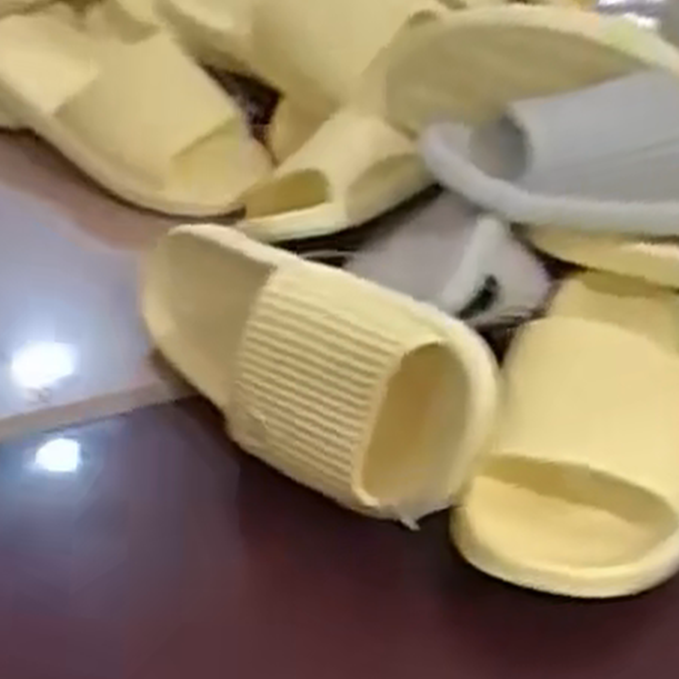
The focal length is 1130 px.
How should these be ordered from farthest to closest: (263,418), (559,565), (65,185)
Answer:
(65,185), (263,418), (559,565)

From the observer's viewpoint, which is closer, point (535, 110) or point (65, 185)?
point (535, 110)

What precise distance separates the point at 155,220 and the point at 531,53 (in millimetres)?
276

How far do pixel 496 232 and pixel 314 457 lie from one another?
16.0 cm

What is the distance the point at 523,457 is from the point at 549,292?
174 millimetres

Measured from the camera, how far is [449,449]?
20.60 inches

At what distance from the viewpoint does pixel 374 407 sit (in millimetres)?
543

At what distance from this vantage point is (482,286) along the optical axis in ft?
2.001

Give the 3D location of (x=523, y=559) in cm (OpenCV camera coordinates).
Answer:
(8.0, 9.8, 51.8)

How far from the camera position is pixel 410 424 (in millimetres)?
534

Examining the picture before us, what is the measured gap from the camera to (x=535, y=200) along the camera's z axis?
64.3 cm

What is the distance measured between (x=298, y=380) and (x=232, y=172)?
1.016 ft

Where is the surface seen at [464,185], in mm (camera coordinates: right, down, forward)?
(64, -81, 641)

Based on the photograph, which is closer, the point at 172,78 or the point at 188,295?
the point at 188,295

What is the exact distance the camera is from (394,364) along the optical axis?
54.1cm

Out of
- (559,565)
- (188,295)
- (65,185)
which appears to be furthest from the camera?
(65,185)

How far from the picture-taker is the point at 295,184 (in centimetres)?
74.2

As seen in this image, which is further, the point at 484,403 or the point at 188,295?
the point at 188,295

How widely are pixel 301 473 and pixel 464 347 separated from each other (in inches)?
4.28

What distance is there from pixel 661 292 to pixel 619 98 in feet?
0.366

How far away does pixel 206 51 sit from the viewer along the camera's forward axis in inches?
35.61

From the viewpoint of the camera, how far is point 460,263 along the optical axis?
60.3 centimetres

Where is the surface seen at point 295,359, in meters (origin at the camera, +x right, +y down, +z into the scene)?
(-0.023, 0.010, 0.563)
